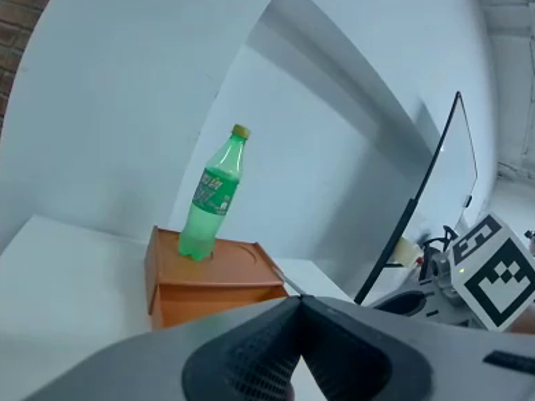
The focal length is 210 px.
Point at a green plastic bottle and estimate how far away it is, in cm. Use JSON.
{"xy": [214, 192], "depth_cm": 30.4}
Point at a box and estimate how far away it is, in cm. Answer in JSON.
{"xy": [214, 278], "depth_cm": 31.6}
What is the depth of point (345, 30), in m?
0.50
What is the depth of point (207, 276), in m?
0.31
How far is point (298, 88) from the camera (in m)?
0.67
